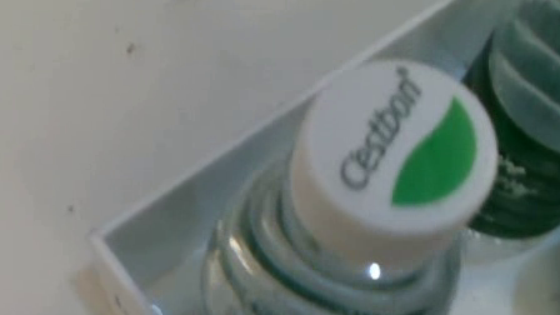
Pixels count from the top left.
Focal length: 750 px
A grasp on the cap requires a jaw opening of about 3.1 cm.
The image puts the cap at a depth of 12.3 cm.
